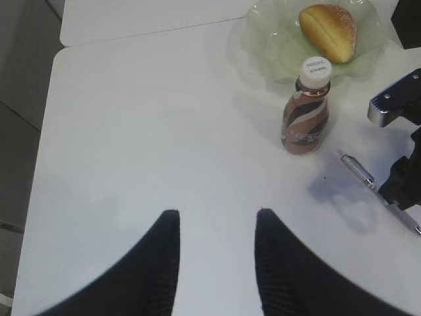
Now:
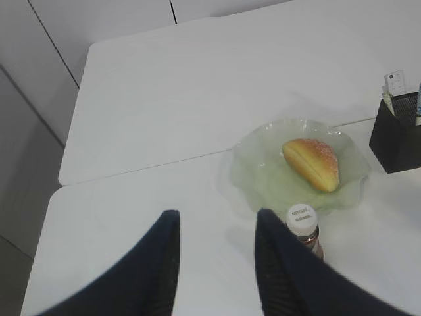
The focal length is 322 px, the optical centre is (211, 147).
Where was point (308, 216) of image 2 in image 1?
[323, 68]
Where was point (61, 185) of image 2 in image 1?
[63, 46]
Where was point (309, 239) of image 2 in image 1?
[318, 94]
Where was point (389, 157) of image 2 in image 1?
[410, 30]
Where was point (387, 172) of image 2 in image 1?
[404, 48]
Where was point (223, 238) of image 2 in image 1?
[230, 104]
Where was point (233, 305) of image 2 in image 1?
[236, 159]
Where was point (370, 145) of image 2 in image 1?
[391, 19]
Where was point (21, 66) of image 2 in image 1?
out of view
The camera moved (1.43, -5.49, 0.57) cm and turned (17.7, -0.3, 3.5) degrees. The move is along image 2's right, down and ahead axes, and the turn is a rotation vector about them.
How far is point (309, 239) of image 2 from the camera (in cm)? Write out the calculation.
In image 1: (318, 94)
Lens distortion: small
With the camera's turn undone = (318, 94) rotated by (-17.7, 0.3, -3.5) degrees = (319, 188)
Disparity in y = 188 - 239 = -51 px
Pixels from centre = 188 - 147 = 41 px
Depth = (focal length * move down - pixels from centre * move ahead) / disparity = (322 * (-5.49) - 41 * 0.57) / (-51) = (-1767.78 - 23.37) / (-51) = -1791.15 / (-51) = 35.1 cm
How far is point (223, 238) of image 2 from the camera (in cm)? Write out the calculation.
In image 1: (230, 104)
Lens distortion: small
With the camera's turn undone = (230, 104) rotated by (-17.7, 0.3, -3.5) degrees = (232, 203)
Disparity in y = 203 - 238 = -35 px
Pixels from centre = 203 - 147 = 56 px
Depth = (focal length * move down - pixels from centre * move ahead) / disparity = (322 * (-5.49) - 56 * 0.57) / (-35) = (-1767.78 - 31.92) / (-35) = -1799.7 / (-35) = 51.4 cm
